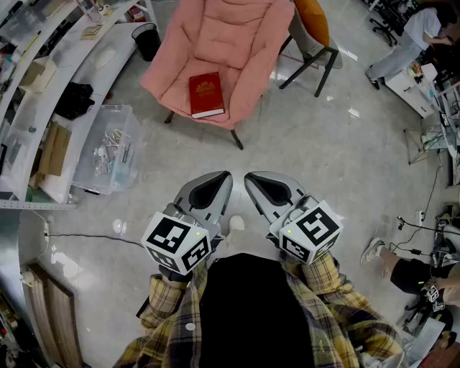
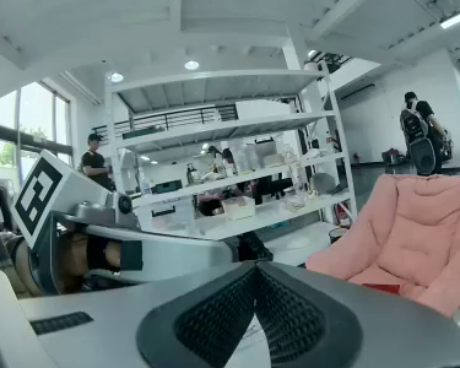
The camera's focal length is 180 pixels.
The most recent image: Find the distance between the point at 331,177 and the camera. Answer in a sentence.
The point at 331,177 lies at roughly 5.9 feet from the camera.

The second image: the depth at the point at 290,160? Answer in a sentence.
Looking through the camera, the point at 290,160 is about 4.9 feet away.

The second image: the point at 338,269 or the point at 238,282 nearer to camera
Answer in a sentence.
Of the two, the point at 338,269 and the point at 238,282, the one nearest the camera is the point at 238,282.

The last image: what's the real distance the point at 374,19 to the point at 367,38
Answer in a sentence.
A straight line from the point at 374,19 to the point at 367,38 would be 2.0 feet long.

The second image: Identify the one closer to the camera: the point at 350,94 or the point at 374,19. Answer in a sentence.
In the depth comparison of the point at 350,94 and the point at 374,19, the closer one is the point at 374,19.

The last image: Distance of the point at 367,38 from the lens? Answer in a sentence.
Looking through the camera, the point at 367,38 is about 7.1 feet away.

